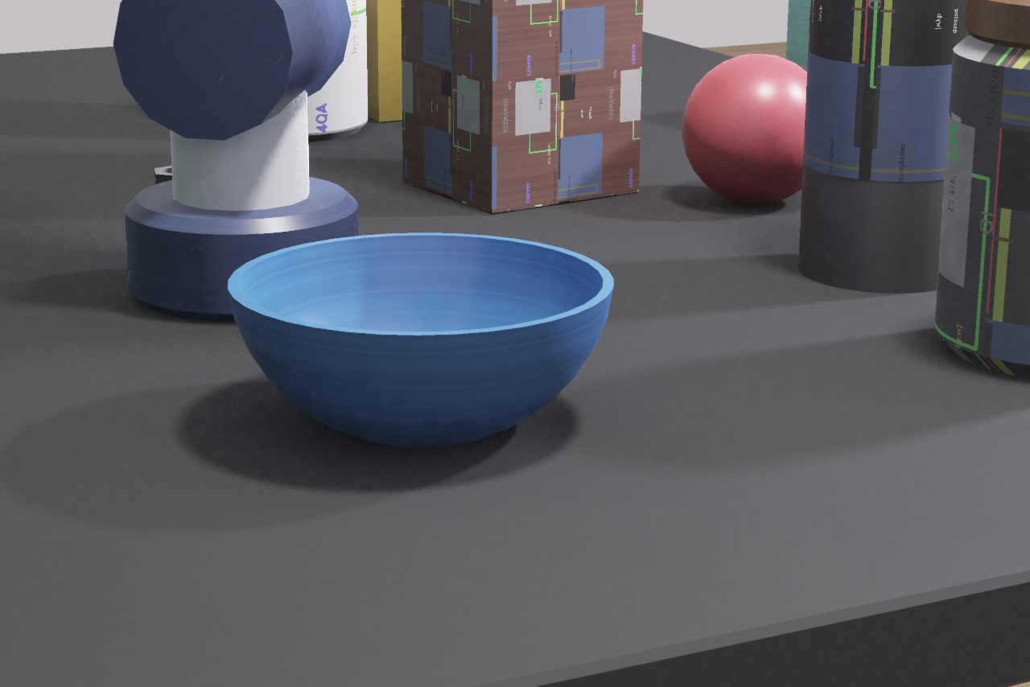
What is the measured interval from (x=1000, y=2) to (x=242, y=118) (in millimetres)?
240

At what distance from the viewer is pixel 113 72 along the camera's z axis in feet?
3.795

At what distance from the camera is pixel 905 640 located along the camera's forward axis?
0.485 metres

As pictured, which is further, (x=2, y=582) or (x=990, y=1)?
(x=990, y=1)

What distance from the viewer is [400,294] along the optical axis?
2.093 feet

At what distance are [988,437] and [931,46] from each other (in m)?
0.174

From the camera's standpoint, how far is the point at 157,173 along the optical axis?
86.5 centimetres

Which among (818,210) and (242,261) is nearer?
(242,261)

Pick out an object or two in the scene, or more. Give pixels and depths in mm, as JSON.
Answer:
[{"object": "ball", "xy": [748, 129], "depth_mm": 826}]

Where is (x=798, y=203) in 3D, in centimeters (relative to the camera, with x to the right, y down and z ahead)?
(11.7, -5.8, 86.3)

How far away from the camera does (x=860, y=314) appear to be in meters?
0.707

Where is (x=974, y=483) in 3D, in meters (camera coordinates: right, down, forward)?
(0.122, 0.037, 0.554)

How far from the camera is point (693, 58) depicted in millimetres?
1215

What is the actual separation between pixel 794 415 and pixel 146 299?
0.749 ft

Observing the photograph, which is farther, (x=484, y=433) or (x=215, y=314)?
(x=215, y=314)

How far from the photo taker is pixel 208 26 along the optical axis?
0.669 metres

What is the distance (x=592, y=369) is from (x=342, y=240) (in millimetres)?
87

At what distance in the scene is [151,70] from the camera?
677 mm
